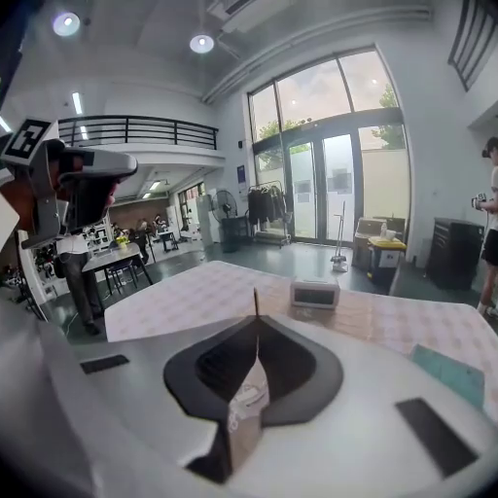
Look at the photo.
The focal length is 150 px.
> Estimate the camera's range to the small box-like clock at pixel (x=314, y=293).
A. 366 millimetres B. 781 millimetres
A. 366 millimetres
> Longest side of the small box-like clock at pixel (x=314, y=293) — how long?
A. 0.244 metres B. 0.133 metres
B. 0.133 metres
